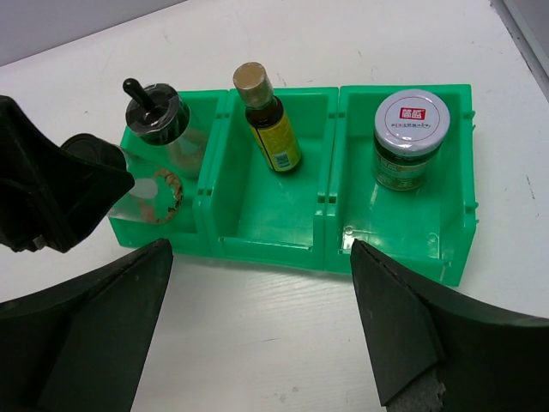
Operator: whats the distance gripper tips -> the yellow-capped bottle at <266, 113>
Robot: approx. 7.2 in
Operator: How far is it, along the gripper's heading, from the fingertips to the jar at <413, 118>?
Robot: approx. 6.3 in
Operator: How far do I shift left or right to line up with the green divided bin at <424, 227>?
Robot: right 6.3 in
